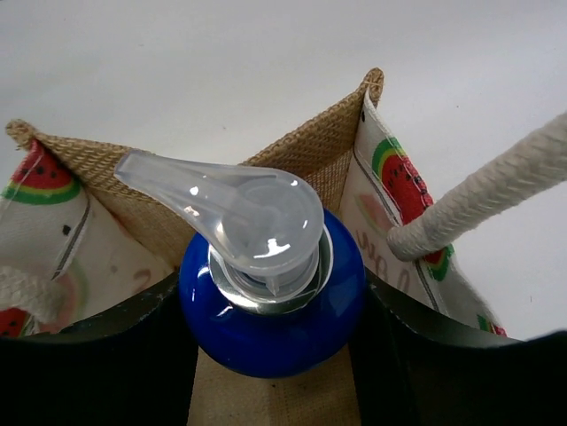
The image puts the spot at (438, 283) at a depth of 0.104 m.
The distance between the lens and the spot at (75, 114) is 0.313 m.
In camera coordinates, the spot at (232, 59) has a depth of 0.336 m.
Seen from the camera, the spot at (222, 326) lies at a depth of 0.088 m.
